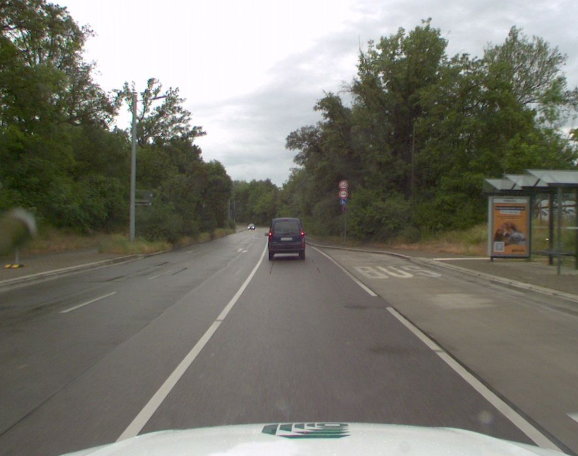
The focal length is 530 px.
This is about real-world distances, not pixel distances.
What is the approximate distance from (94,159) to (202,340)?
146 feet

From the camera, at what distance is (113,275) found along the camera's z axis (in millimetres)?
16351

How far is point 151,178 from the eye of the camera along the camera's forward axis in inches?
2613

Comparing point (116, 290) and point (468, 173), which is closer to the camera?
point (116, 290)

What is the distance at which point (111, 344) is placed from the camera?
6894mm

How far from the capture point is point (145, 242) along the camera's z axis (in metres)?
31.4

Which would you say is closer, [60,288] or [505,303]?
[505,303]

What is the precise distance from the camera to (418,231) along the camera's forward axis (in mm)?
30162

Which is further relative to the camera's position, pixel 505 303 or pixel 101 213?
pixel 101 213

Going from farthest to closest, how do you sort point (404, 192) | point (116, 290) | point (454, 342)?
point (404, 192), point (116, 290), point (454, 342)

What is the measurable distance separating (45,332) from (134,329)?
4.13 feet

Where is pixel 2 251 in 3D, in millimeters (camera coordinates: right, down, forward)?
(-12974, 1055, 24219)

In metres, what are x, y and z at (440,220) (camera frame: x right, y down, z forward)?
(8.58, -0.42, 29.69)

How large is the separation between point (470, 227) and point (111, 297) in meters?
21.7

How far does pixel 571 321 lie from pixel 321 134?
113ft

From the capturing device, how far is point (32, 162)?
36861 mm

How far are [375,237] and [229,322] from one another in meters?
25.4

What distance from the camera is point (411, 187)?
113 ft

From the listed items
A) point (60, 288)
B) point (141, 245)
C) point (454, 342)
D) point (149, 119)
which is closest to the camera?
point (454, 342)

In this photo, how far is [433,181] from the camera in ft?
114

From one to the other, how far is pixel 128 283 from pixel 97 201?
103 ft

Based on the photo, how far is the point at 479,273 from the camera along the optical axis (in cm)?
1390

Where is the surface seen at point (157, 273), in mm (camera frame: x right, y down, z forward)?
(-4134, 1434, 16775)
